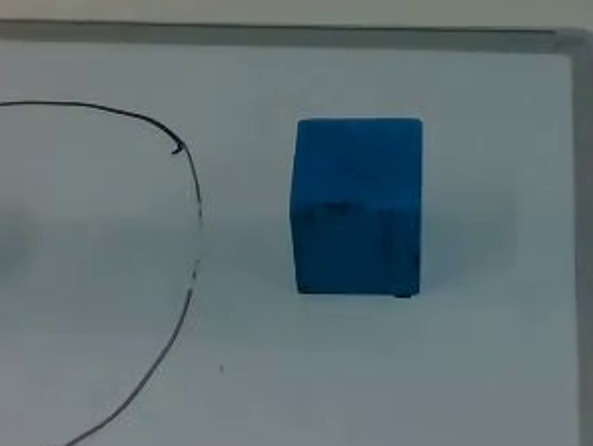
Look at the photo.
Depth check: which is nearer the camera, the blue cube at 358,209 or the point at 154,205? the blue cube at 358,209
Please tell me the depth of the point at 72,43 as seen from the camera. about 612mm
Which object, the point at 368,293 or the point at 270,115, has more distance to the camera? the point at 270,115
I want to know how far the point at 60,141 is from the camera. about 563mm
